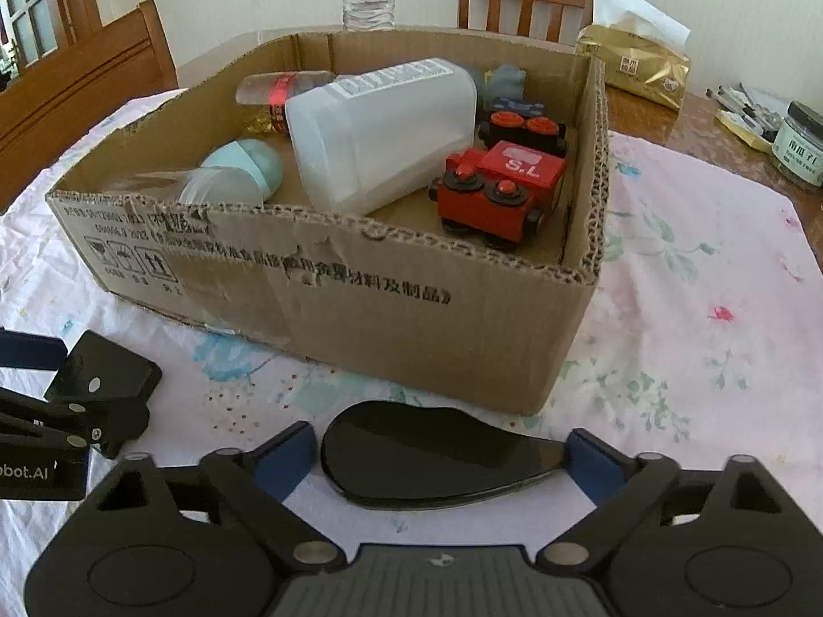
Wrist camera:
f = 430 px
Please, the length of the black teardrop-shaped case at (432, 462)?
About 7.9 cm, I think.

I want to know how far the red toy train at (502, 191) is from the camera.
16.6 cm.

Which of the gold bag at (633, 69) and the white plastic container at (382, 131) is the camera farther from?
The gold bag is farther.

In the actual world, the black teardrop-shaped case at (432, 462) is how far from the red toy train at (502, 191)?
I get 10.8 cm.

